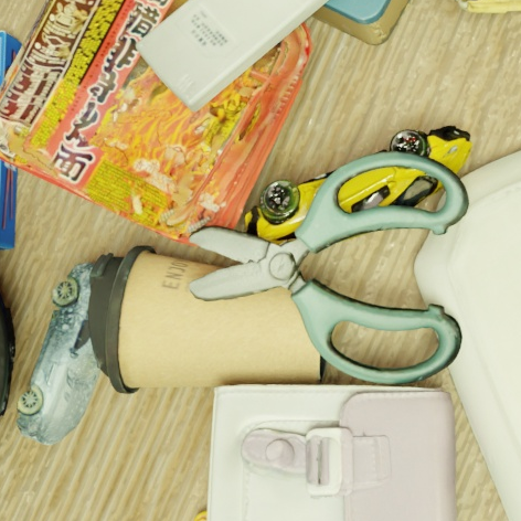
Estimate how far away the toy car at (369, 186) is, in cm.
63.4
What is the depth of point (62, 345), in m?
0.64
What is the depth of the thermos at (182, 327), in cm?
62.8
